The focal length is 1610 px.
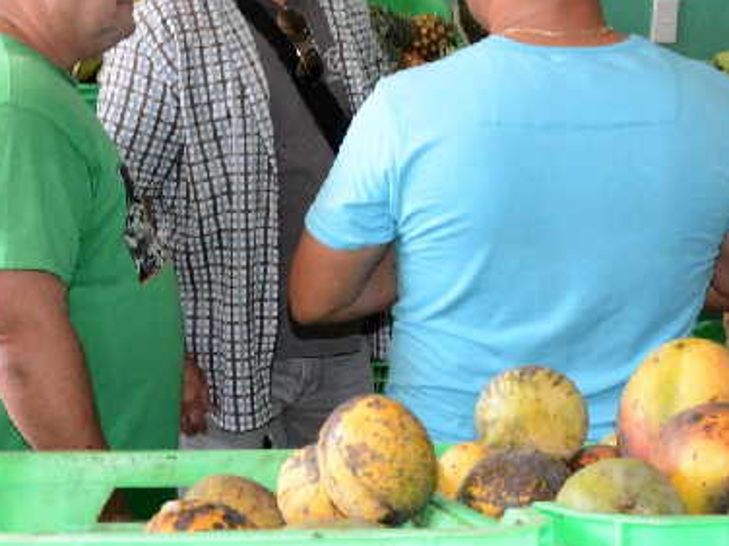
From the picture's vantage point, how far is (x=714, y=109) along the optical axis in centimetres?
230

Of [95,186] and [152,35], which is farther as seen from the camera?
[152,35]

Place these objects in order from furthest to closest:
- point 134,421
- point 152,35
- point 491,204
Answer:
point 152,35
point 134,421
point 491,204

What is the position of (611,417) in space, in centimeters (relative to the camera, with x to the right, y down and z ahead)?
(35, 20, 236)

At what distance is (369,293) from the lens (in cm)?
241

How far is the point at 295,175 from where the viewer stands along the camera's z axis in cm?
323

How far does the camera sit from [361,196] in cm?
227

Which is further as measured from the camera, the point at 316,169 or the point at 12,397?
the point at 316,169

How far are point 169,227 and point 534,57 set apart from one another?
114 cm

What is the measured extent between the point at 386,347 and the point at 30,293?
4.54 feet

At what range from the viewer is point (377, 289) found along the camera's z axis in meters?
2.41

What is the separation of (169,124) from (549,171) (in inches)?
43.0

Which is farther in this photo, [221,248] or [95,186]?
[221,248]

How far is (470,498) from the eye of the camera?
1.47m

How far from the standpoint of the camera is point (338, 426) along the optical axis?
1447 millimetres

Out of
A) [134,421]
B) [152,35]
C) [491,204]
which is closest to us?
[491,204]

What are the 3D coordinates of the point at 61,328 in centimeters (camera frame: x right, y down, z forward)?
(-44, 8, 232)

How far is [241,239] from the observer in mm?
3134

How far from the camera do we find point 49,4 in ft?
8.20

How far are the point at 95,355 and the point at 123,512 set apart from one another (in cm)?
67

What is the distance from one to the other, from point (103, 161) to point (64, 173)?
0.13 metres

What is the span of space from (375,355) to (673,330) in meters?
1.29

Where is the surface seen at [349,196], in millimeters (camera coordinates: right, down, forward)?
(-21, -109, 2283)
